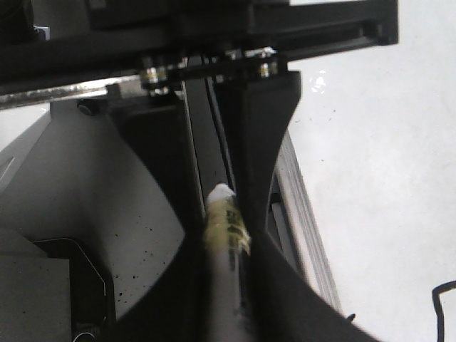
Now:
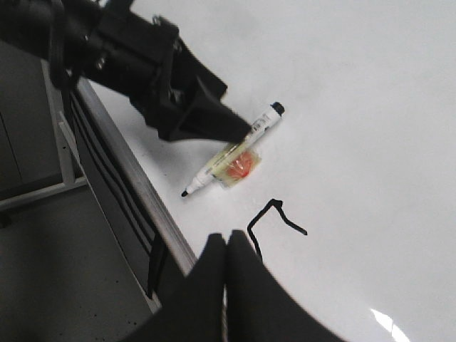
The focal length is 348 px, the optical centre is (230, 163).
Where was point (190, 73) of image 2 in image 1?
moved
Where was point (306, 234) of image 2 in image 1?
out of view
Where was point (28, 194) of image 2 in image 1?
hidden
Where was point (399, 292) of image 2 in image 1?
out of view
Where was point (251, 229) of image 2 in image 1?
[439, 291]
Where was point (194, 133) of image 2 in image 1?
moved
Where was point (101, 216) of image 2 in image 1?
hidden
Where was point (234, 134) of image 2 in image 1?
moved
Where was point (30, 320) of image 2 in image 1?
[93, 210]
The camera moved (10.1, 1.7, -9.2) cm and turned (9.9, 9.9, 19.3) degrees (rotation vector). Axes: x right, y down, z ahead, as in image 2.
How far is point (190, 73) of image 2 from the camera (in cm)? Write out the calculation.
In image 1: it moved, so can't triangulate
Depth by eye ≈ 31.2 cm
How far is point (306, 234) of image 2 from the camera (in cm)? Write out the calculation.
In image 1: out of view, so can't triangulate
Depth by eye ≈ 30.0 cm
